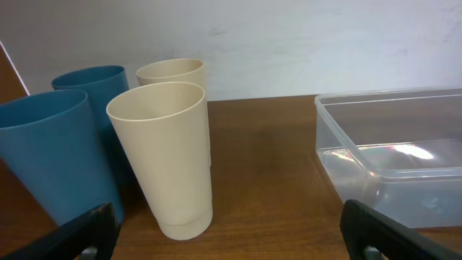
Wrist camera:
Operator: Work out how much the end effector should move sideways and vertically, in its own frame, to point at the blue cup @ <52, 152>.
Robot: 162 mm left and 38 mm down.
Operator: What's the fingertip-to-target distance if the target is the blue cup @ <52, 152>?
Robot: Approx. 199 mm.
